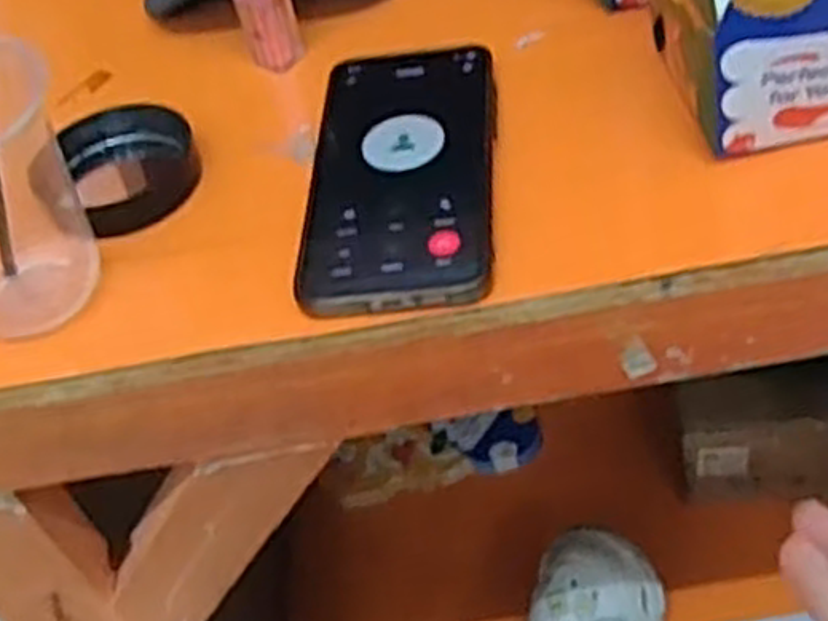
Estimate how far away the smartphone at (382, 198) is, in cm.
47.9
